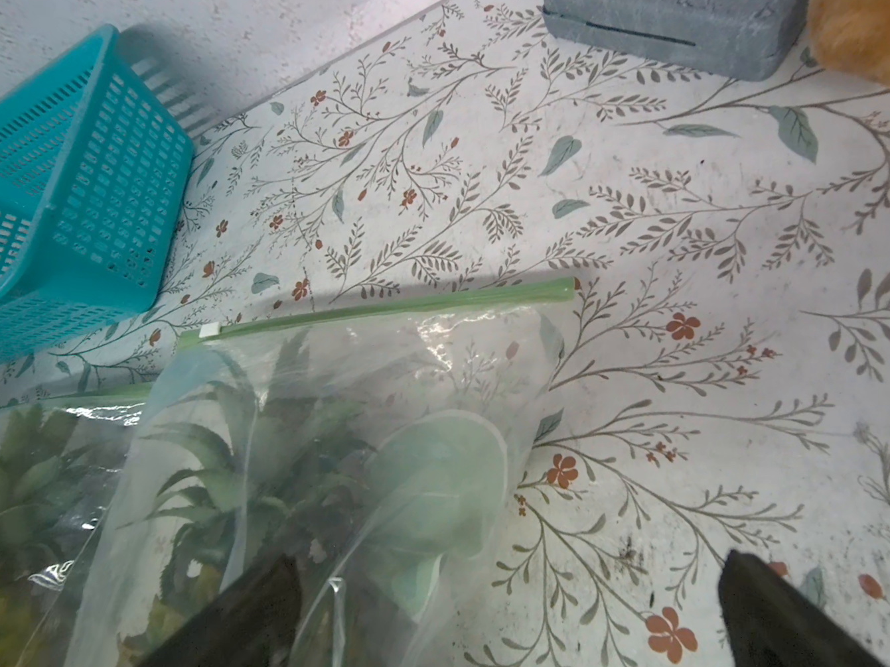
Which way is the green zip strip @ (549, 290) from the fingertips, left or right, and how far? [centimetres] right: 1.8 cm
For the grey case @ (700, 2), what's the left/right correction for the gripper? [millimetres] right: 101 mm
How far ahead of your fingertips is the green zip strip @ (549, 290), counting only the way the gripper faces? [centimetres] 15.9 cm
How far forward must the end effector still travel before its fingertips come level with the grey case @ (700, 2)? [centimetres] 23.0 cm
